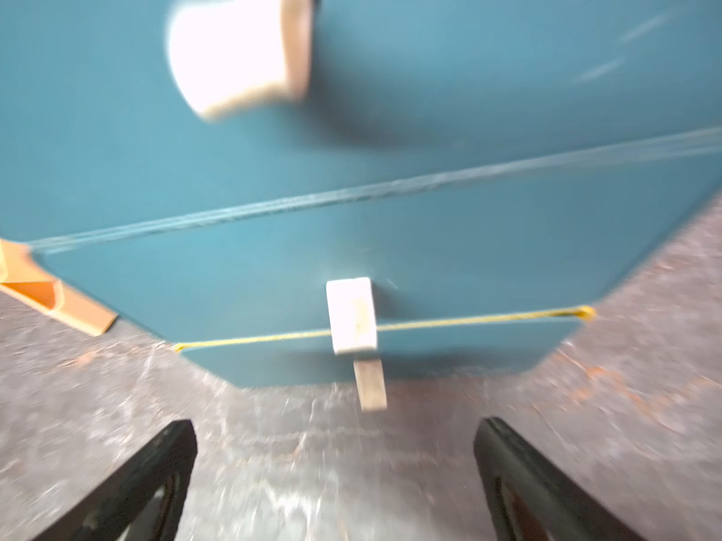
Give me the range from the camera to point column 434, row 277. Point column 434, row 277 sits about 4 inches away.
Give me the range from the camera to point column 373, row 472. Point column 373, row 472 sits about 7 inches away.
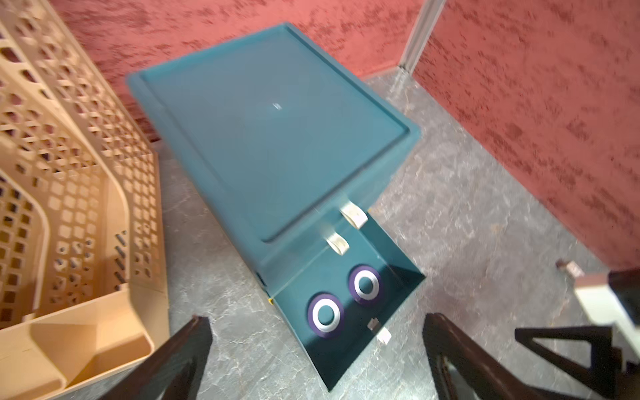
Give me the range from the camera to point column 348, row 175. Point column 348, row 175 sits about 7 inches away.
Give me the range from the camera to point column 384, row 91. Point column 384, row 91 sits about 23 inches away.
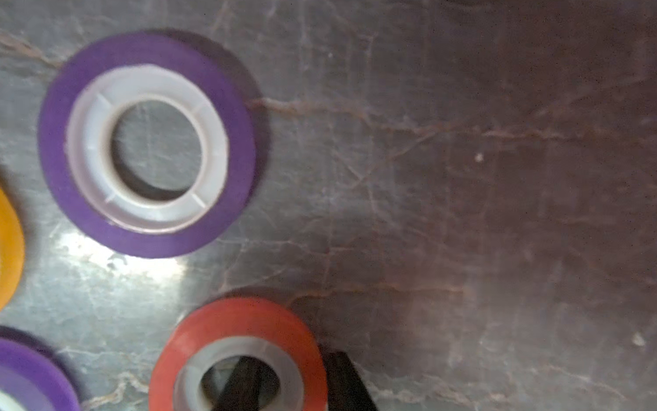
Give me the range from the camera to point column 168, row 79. Point column 168, row 79 sits about 3 inches away.
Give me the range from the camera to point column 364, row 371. Point column 364, row 371 sits about 4 inches away.
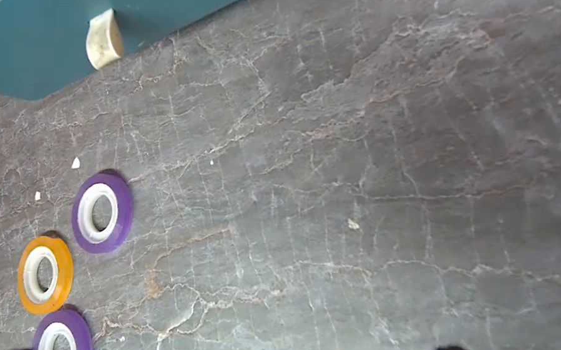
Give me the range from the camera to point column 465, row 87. Point column 465, row 87 sits about 9 inches away.
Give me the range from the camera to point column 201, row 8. Point column 201, row 8 sits about 7 inches away.
